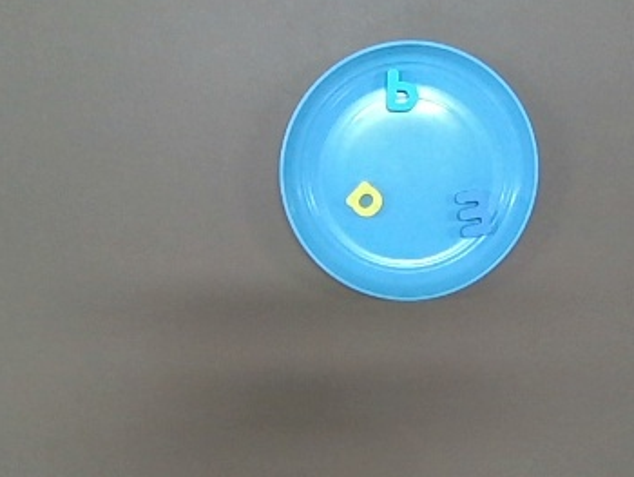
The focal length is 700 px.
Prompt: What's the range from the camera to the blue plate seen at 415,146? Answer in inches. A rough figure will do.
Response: about 22 inches

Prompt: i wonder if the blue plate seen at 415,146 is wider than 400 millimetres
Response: no

